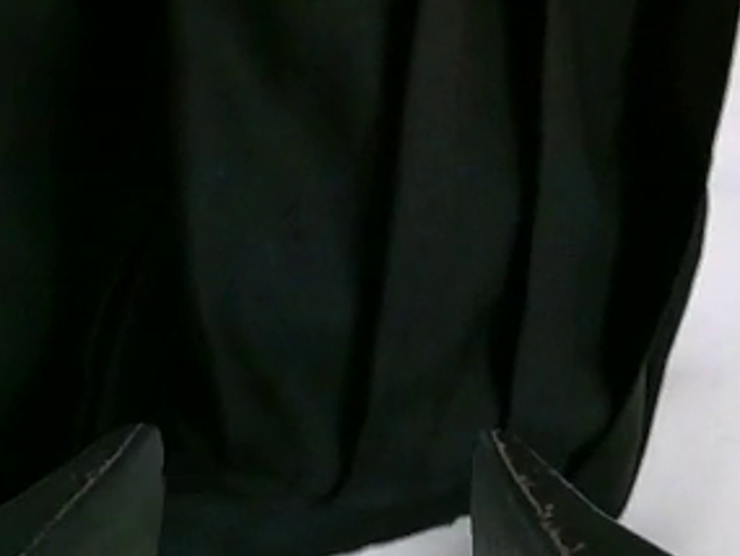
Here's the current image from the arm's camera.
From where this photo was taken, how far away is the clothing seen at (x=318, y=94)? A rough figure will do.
Close to 20 cm.

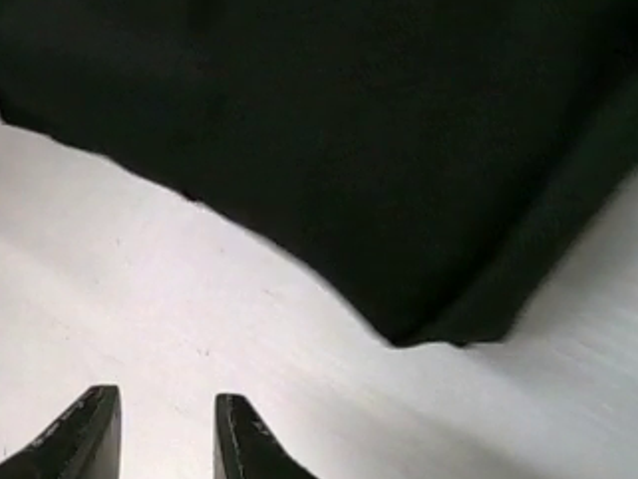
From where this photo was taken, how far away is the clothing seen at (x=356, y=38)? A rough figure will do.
Close to 20 cm.

